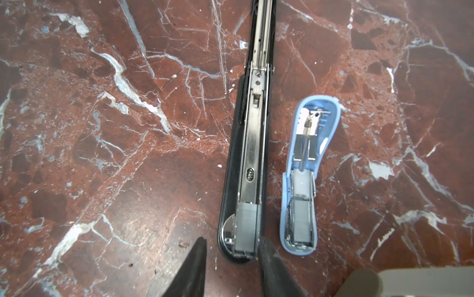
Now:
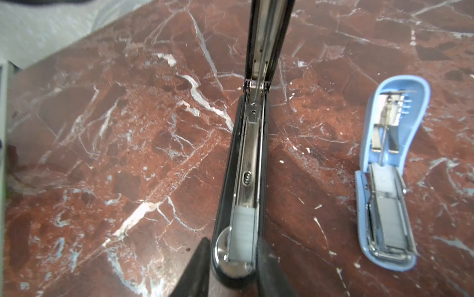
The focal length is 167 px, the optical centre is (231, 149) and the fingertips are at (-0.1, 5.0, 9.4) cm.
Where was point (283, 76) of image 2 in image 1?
[224, 60]
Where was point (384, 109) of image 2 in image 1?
[306, 121]
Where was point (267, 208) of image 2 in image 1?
[206, 215]
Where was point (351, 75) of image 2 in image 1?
[291, 63]
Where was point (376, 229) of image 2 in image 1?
[291, 226]
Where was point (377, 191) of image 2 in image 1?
[295, 195]
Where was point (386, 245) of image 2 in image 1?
[296, 240]
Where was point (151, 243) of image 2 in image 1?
[91, 265]
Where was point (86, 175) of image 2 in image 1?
out of view
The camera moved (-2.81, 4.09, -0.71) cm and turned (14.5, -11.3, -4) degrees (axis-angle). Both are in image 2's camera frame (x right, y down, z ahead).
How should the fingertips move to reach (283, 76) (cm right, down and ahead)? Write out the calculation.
Same point in image 1: (224, 60)
Lens distortion: small
With the camera's turn undone = (224, 60) rotated by (-14.5, 11.3, 4) degrees = (261, 109)
Shift in y = 109 - 76 = 33 px
Pixels from centre = 109 - 149 = -40 px
Depth = (focal length * move down - pixels from centre * move ahead) / shift = (167 * 4.09 - (-40) * (-0.71)) / 33 = (683.03 - 28.4) / 33 = 654.63 / 33 = 19.8 cm
Right of the camera ≈ 6.3 cm
Down from the camera ≈ -8.1 cm
Offset = (right, down, depth) - fingertips = (6.3, -8.1, 19.8) - (-0.1, 5.0, 9.4) = (6.4, -13.1, 10.4) cm
If I closed now, would that point be between the fingertips? no
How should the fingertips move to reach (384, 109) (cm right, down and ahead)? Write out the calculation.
Same point in image 1: (306, 121)
Lens distortion: small
With the camera's turn undone = (306, 121) rotated by (-14.5, 11.3, 4) degrees = (350, 170)
Shift in y = 170 - 109 = 61 px
Pixels from centre = 170 - 149 = 21 px
Depth = (focal length * move down - pixels from centre * move ahead) / shift = (167 * 4.09 - 21 * (-0.71)) / 61 = (683.03 - (-14.91)) / 61 = 697.94 / 61 = 11.4 cm
Right of the camera = (x - centre x) * depth / focal length = (384 - 231) * 11.4 / 167 = 10.4 cm
Down from the camera = (y - centre y) * depth / focal length = (109 - 149) * 11.4 / 167 = -2.7 cm
Offset = (right, down, depth) - fingertips = (10.4, -2.7, 11.4) - (-0.1, 5.0, 9.4) = (10.5, -7.7, 2.0) cm
If I closed now, would that point be between the fingertips? no
